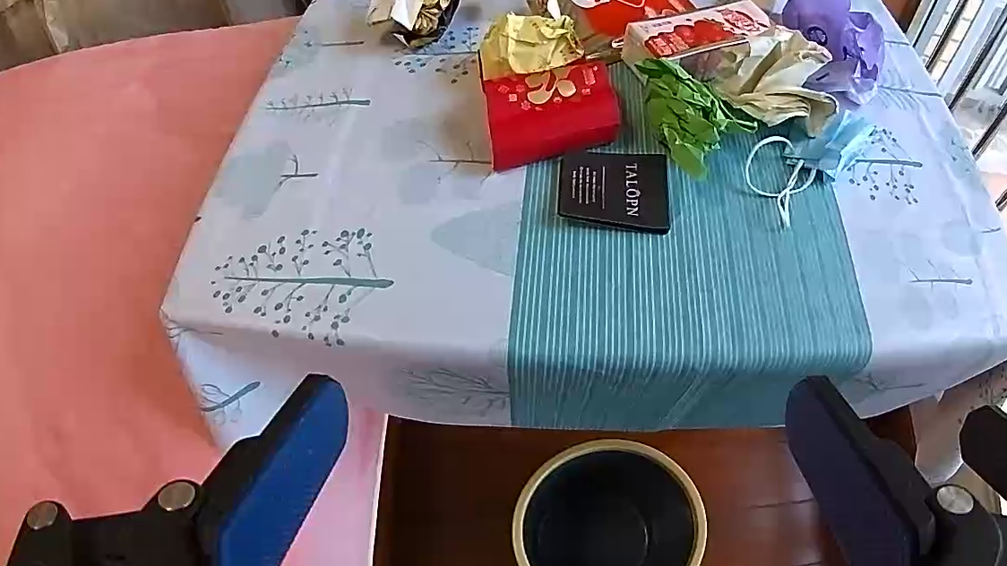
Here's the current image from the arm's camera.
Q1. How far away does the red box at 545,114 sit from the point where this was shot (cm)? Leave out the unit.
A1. 36.9

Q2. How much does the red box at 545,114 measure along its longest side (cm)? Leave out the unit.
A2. 9.0

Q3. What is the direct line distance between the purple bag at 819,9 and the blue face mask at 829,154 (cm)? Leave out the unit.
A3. 19.1

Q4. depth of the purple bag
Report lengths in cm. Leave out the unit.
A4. 46.3

